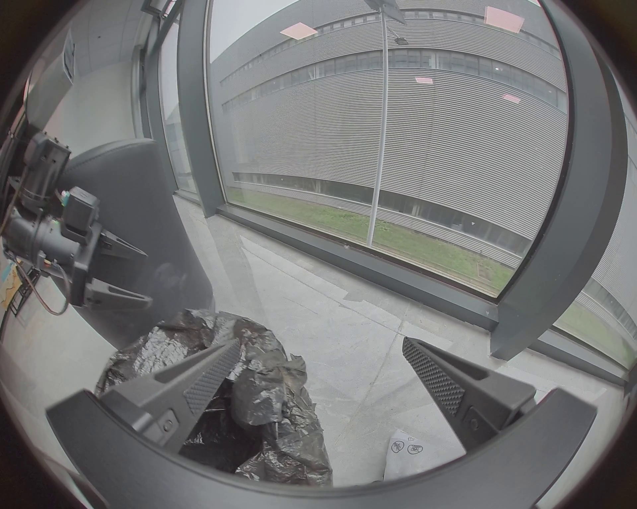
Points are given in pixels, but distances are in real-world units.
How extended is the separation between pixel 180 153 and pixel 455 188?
6.684 feet

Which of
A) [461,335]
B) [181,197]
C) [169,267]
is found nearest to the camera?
[169,267]

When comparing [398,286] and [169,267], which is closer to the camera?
[169,267]

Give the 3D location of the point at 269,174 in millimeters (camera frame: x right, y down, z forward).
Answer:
(-201, -335, 663)

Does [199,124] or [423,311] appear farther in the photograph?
[199,124]

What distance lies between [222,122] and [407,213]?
950 mm

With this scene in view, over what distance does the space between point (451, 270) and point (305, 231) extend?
50.8 cm

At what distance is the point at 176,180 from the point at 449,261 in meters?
2.494

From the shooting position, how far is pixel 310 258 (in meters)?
0.597

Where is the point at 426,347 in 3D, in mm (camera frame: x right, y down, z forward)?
(55, 46, 71)

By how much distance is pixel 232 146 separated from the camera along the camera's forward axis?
2.332 ft

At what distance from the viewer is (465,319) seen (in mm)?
353

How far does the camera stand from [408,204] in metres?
0.410

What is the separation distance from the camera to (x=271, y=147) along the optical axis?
1.912ft

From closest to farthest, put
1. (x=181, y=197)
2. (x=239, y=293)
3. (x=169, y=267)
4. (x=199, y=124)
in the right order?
(x=169, y=267), (x=239, y=293), (x=199, y=124), (x=181, y=197)

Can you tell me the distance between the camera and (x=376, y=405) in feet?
0.810

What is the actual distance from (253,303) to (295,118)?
58.7 centimetres

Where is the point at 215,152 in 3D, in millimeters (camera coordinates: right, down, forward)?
(-583, -588, 809)

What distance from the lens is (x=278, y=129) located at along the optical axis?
52.4 cm

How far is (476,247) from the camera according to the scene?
341 mm

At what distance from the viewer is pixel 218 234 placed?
776mm

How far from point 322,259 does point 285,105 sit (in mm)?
545

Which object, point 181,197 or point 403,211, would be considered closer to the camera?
point 403,211
